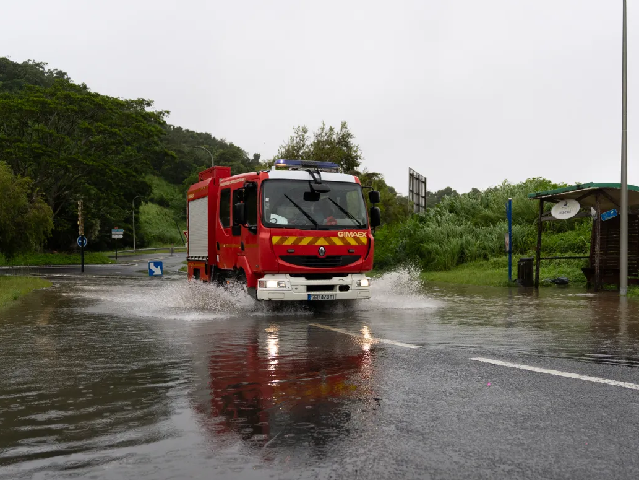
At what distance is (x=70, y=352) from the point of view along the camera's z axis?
30.4 feet

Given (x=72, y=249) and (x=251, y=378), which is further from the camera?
(x=72, y=249)

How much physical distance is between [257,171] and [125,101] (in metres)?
40.7

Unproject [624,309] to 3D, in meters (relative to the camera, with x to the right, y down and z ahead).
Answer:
(6.17, 1.41, 14.42)

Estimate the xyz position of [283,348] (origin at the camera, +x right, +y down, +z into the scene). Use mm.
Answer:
(-468, 1414, 9379)

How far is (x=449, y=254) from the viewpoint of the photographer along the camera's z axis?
1249 inches

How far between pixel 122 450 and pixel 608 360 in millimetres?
5606

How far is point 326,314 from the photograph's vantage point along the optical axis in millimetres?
14215

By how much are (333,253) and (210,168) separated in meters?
4.91

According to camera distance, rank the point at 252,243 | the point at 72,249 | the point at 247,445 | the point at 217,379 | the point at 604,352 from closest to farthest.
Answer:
the point at 247,445 → the point at 217,379 → the point at 604,352 → the point at 252,243 → the point at 72,249

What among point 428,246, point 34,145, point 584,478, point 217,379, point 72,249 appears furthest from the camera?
point 72,249

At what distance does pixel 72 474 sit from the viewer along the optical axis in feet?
13.6

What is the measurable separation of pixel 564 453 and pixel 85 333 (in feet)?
28.5

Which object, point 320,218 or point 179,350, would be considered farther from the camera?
point 320,218

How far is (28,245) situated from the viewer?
28480mm

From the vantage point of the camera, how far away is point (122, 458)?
440cm

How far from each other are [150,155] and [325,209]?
1635 inches

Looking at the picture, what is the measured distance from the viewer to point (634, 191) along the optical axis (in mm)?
19174

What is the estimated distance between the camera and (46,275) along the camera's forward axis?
34.5m

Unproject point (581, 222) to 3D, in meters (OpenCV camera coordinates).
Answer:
(11.95, -0.79, 32.58)

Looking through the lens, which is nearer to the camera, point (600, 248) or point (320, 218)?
point (320, 218)

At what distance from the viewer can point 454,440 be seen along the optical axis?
471 centimetres

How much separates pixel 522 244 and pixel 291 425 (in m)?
27.9
